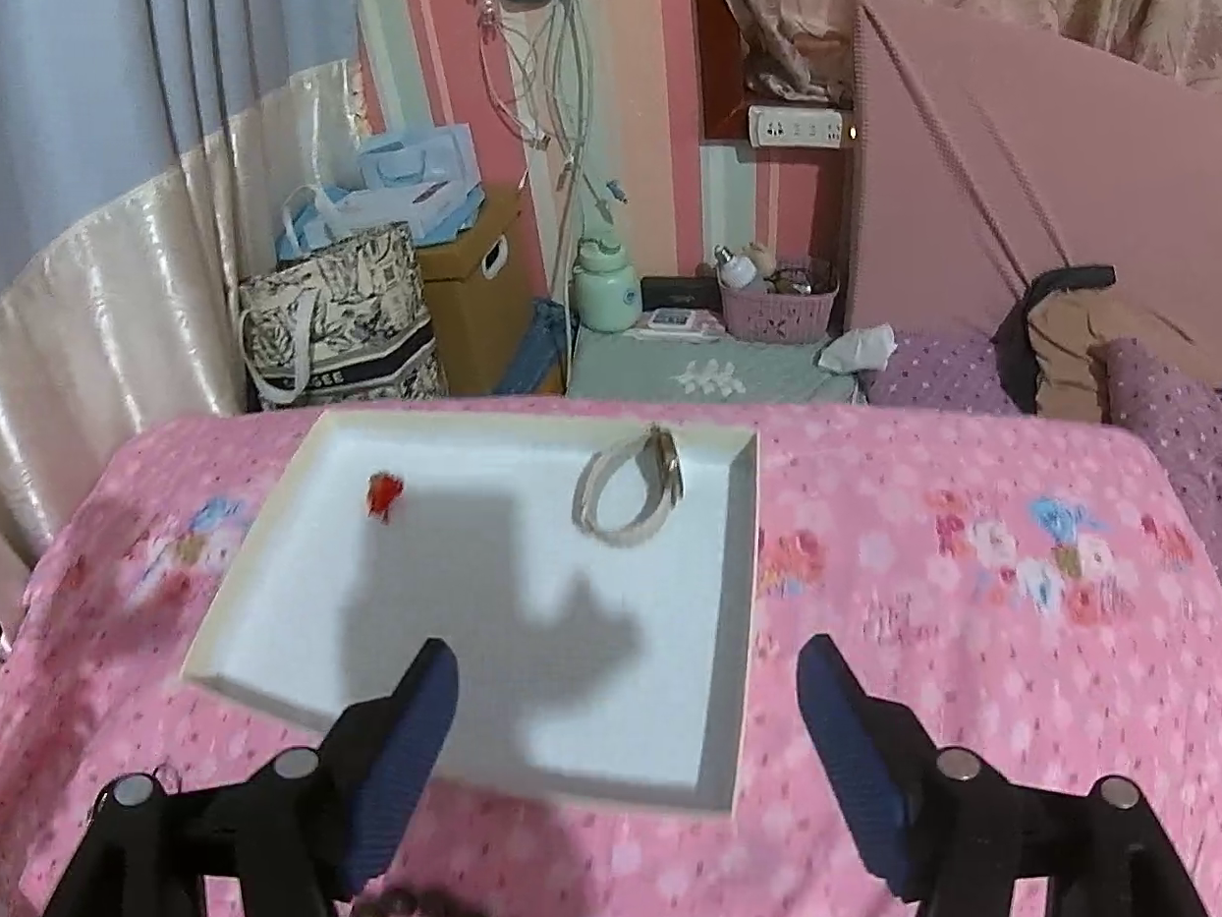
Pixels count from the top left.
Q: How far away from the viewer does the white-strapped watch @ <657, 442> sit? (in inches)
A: 14.7 inches
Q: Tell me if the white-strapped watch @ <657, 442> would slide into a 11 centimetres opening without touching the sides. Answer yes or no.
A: Yes
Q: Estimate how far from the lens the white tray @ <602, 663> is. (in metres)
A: 0.322 metres
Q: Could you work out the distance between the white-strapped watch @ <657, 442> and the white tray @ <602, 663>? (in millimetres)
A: 138 millimetres
